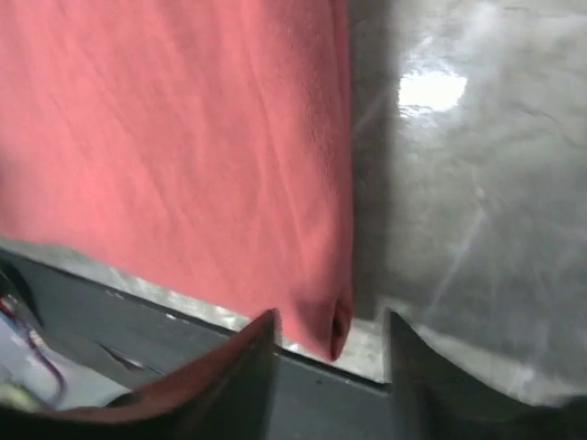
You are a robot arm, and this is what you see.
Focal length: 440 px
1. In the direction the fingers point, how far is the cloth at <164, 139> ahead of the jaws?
Roughly 5.1cm ahead of the tips.
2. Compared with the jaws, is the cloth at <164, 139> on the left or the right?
From what I can see, left.
